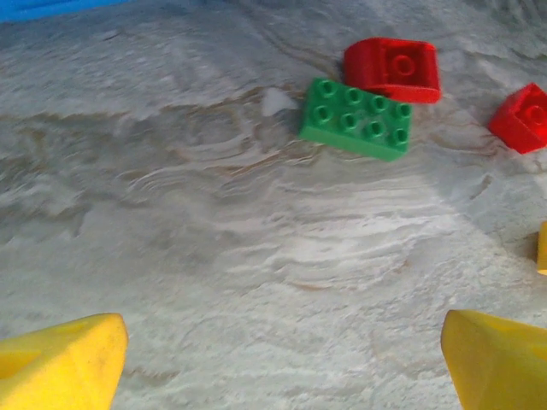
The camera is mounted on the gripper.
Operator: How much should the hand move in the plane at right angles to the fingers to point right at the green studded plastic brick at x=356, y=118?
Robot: right by 4.2 centimeters; up by 3.5 centimeters
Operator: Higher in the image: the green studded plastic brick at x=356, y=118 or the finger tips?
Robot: the green studded plastic brick at x=356, y=118
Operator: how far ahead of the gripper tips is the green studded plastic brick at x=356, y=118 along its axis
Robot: 12.3 centimeters
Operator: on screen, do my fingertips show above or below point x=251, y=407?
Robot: above
